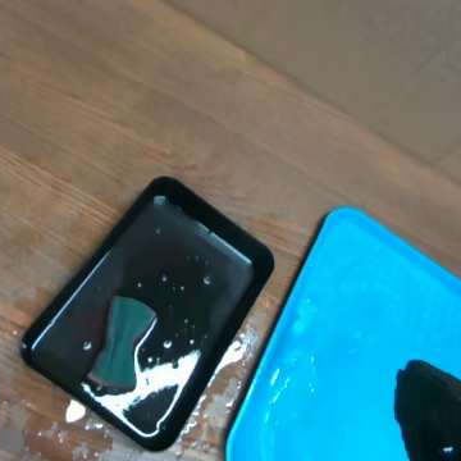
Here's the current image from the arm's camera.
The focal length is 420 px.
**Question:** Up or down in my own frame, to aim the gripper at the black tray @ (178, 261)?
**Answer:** down

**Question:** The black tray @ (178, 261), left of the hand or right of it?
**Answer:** left

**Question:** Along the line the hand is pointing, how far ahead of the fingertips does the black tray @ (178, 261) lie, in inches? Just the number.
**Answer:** 15.1

